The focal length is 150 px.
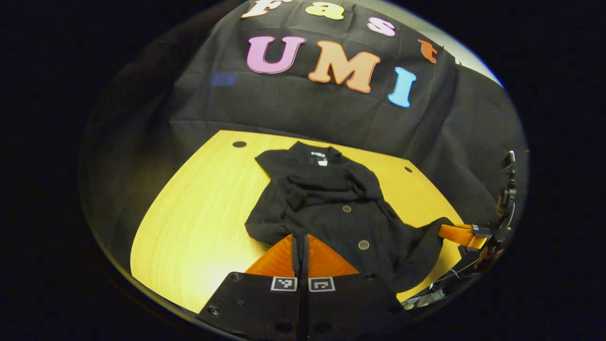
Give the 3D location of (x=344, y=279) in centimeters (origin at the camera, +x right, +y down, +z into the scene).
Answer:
(2.4, 7.0, 6.2)

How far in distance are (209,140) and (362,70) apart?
2.624 ft

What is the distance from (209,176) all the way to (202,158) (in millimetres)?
110

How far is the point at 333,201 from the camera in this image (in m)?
0.33

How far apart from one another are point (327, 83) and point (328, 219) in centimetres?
68.3

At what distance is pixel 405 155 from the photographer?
763mm

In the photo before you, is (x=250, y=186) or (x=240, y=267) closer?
(x=240, y=267)

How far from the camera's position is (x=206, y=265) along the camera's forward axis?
0.16 metres

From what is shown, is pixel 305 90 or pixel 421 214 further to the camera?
pixel 305 90

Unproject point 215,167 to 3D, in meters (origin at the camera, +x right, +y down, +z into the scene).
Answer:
(-0.250, -0.016, 0.374)

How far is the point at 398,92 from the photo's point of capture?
1.936 feet

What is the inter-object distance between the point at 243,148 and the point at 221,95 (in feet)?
1.46

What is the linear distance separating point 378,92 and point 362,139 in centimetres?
33.5

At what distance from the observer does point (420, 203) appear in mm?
411

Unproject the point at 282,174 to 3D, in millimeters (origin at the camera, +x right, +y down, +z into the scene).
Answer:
(-49, 6, 356)

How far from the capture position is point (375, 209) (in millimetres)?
331

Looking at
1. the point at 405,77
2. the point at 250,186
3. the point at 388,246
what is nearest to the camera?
the point at 388,246

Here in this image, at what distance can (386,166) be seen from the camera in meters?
0.61

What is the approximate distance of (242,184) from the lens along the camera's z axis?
1.128ft

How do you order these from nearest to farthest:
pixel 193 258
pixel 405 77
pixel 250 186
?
pixel 193 258
pixel 250 186
pixel 405 77

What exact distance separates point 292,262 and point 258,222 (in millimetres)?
182

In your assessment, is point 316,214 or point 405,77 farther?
point 405,77

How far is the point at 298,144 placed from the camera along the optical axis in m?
0.56
